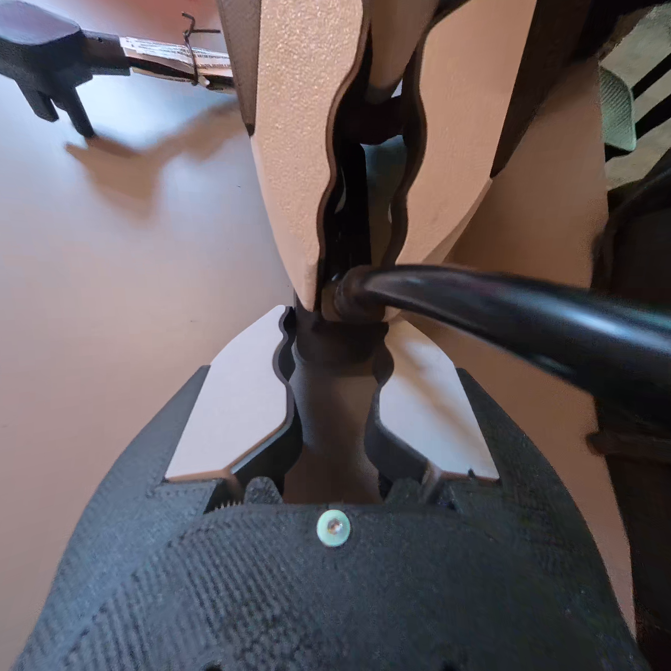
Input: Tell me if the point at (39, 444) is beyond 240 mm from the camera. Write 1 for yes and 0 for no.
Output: 0
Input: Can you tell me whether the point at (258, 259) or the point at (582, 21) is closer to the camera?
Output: the point at (582, 21)
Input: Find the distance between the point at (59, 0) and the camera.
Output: roughly 167 mm
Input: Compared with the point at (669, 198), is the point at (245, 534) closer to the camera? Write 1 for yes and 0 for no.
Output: 1
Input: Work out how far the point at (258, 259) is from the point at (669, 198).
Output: roughly 234 mm
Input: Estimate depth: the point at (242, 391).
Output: roughly 83 mm
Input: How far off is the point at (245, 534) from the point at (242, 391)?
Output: roughly 40 mm
